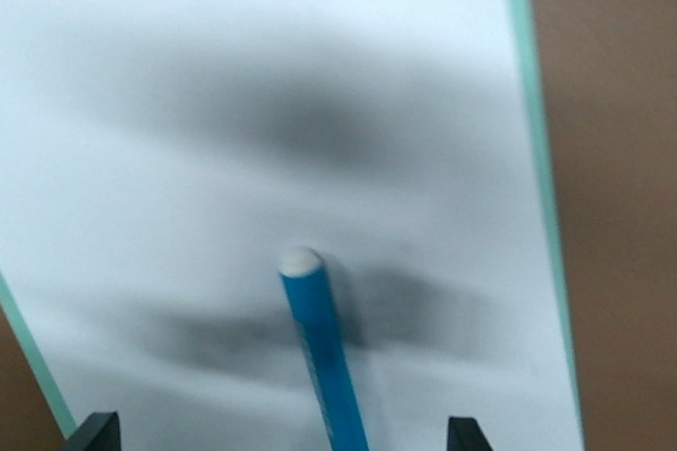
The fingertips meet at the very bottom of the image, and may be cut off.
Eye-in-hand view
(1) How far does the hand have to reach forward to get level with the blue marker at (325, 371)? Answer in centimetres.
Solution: 5.7 cm
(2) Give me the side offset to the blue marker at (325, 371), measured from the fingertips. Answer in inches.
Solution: 0.4 in to the right
